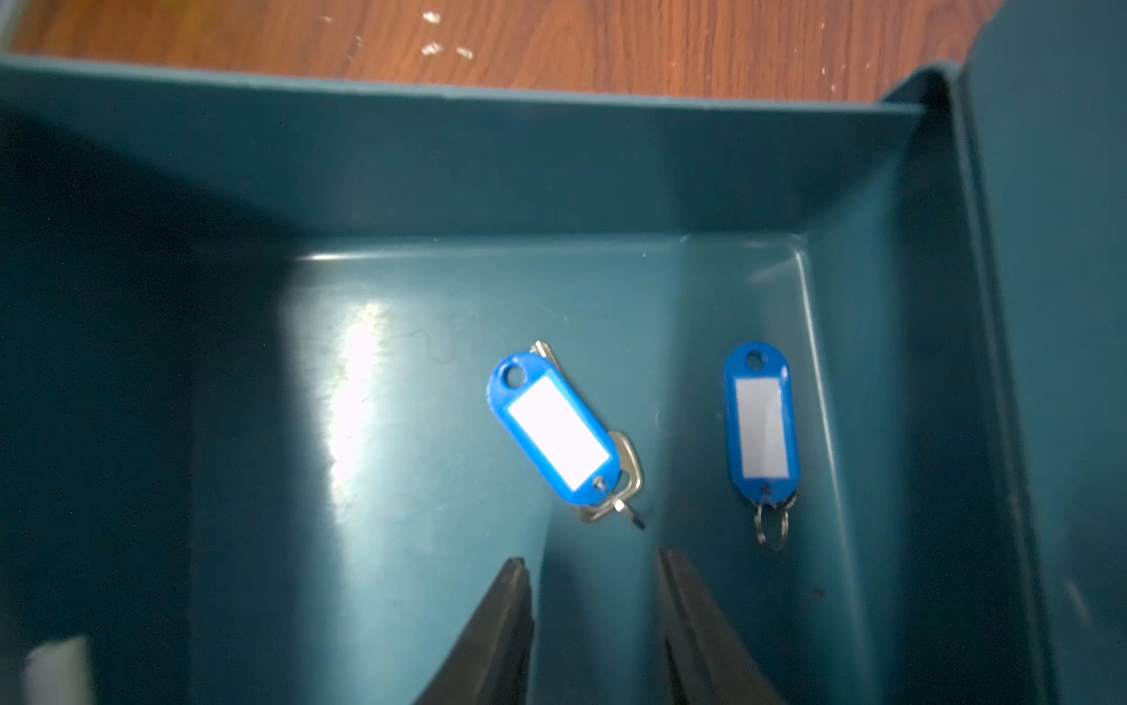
Report the longest visible dimension of the blue tag at (553, 427). In inches, please. Tell me briefly.
Answer:
About 1.8 in.
0.4 in: is the blue tag at (553, 427) wider than that? Answer yes or no.
Answer:
Yes
